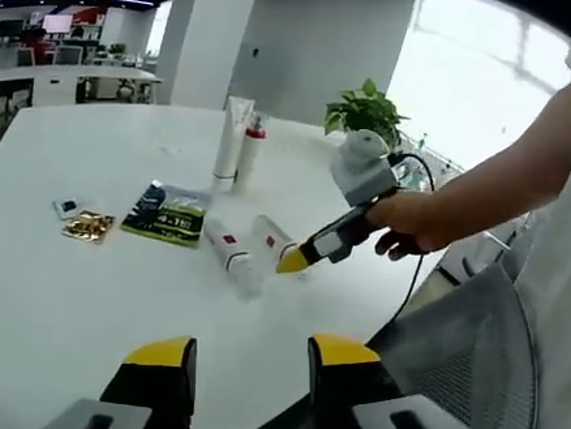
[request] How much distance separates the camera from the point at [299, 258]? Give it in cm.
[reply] I'd estimate 34.4 cm.
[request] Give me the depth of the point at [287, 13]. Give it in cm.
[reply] Looks like 288.2 cm.
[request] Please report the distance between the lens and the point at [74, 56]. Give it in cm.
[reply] Estimated at 238.9 cm.
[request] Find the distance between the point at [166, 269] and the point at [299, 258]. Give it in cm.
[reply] Around 16.5 cm.
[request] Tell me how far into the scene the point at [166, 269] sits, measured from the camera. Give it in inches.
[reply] It's about 12.1 in away.
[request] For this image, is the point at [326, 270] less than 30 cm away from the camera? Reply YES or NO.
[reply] NO
